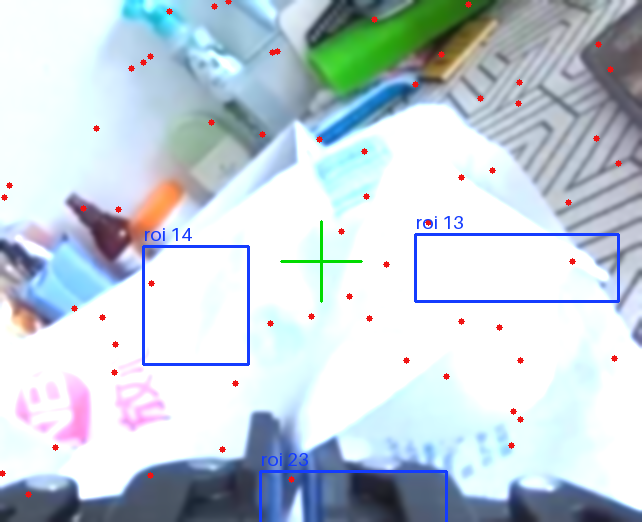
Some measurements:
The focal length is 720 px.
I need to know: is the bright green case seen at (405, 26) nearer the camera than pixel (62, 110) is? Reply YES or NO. YES.
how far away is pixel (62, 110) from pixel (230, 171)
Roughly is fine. Around 19 centimeters.
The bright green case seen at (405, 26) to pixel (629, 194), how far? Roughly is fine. About 31 centimeters apart.
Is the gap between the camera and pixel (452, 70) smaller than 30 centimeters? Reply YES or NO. NO.
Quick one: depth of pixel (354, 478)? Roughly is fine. Its depth is about 10 centimeters.
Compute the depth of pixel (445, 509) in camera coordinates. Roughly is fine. 8 centimeters, roughly.
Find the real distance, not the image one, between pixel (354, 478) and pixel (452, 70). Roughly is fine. That's roughly 44 centimeters.
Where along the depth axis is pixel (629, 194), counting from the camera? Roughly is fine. Estimated at 26 centimeters.
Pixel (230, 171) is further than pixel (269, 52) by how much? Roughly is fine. 11 centimeters farther.
